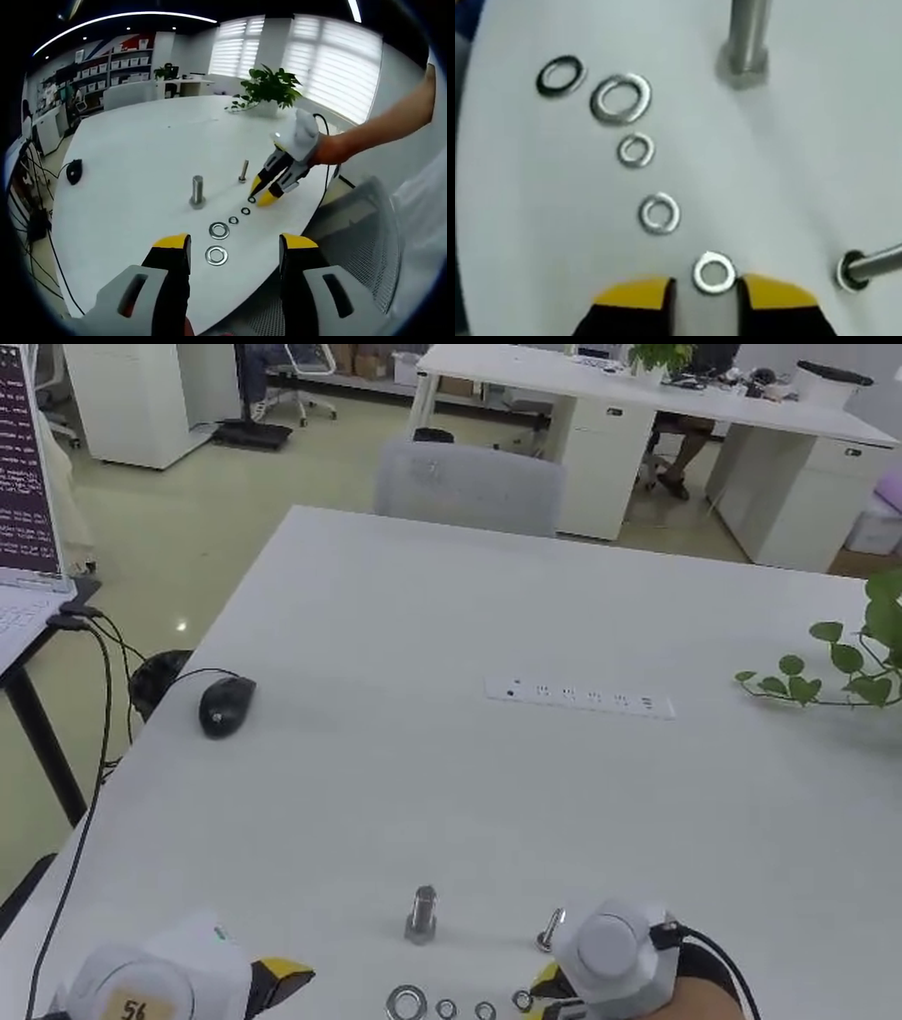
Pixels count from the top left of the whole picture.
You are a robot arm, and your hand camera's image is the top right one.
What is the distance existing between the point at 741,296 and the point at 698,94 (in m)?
0.11

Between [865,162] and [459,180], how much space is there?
237 mm

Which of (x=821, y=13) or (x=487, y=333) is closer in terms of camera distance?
(x=487, y=333)

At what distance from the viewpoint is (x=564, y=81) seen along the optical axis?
0.595 feet

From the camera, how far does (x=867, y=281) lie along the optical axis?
0.11 metres

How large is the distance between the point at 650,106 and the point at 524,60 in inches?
4.38

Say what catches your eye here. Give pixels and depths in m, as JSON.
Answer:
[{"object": "large upright hex-head bolt", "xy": [747, 22], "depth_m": 0.133}, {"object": "small upright steel bolt", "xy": [888, 260], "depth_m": 0.087}]

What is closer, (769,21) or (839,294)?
(839,294)

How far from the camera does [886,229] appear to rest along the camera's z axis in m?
0.13

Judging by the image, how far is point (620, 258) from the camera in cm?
13.3

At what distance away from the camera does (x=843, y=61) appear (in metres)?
0.17

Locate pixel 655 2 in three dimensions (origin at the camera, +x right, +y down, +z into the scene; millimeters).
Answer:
(-19, -127, 211)

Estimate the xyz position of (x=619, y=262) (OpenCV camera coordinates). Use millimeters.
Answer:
(-27, 43, 132)

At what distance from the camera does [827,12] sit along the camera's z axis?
0.20 metres

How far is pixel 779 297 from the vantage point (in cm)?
8.6

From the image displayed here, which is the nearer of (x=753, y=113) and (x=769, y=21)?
(x=753, y=113)

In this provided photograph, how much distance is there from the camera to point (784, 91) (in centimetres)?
16.5

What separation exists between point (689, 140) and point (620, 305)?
0.308 ft
